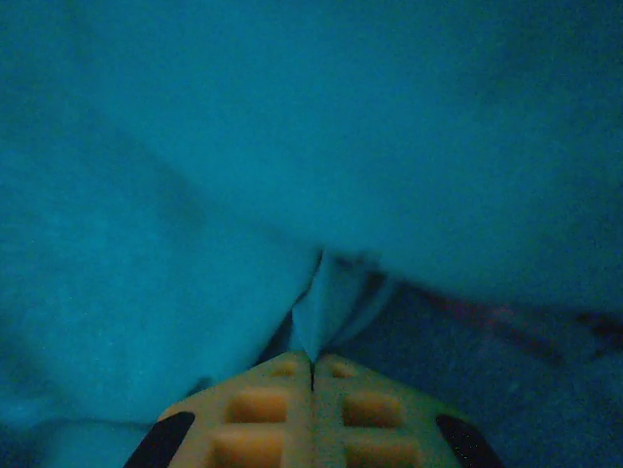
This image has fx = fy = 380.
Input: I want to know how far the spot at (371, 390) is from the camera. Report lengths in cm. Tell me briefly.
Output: About 7.1 cm.
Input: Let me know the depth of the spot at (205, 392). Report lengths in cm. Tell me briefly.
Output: Maybe 7.1 cm.
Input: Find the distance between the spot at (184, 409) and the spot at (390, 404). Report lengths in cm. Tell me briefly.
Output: Best guess: 3.7 cm.
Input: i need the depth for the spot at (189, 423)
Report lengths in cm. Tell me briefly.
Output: Looks like 6.1 cm.
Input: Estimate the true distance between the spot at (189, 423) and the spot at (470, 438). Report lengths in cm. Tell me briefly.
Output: My estimate is 4.4 cm.
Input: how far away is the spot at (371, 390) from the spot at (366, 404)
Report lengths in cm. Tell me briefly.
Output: Approximately 0.3 cm.
